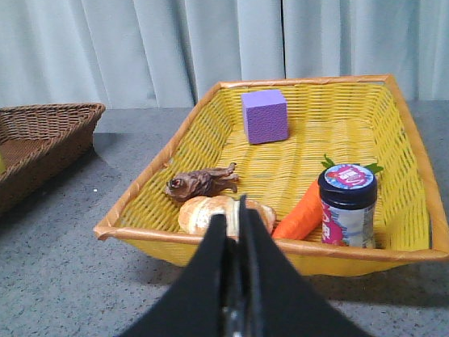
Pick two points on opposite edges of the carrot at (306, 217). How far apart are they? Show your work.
True span ≈ 2.9 cm
Edge pixels: (294, 207), (317, 227)
Span in pixels = √((317 - 294)² + (227 - 207)²) = 30 px
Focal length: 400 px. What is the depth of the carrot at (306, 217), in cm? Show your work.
Distance from the camera = focal length × true span / span in pixels = 400 × 2.9 / 30 = 38.7 cm
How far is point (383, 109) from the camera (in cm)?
57.1
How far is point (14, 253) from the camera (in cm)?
43.9
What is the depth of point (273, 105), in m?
0.566
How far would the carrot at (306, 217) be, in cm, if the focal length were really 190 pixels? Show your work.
Distance from the camera = focal length × true span / span in pixels = 190 × 2.9 / 30 = 18.4 cm
